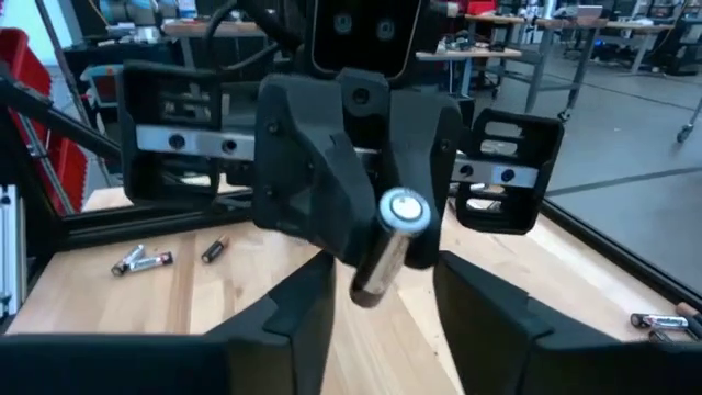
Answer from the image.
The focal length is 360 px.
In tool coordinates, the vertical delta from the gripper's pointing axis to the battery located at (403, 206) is 0.026 m up.
